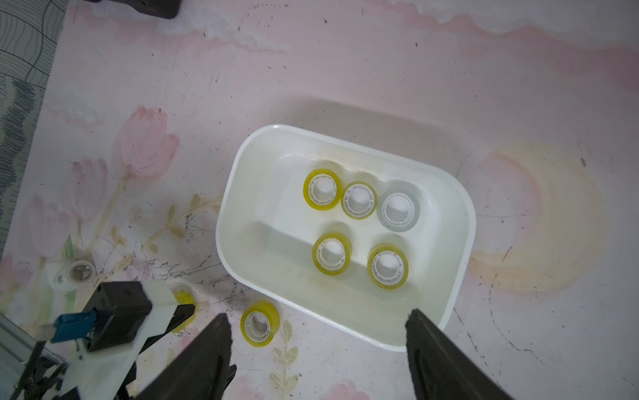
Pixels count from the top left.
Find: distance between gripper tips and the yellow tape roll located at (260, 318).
24.8 cm.
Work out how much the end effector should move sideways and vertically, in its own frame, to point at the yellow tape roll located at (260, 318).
Left by 7.8 cm; down by 18.9 cm.
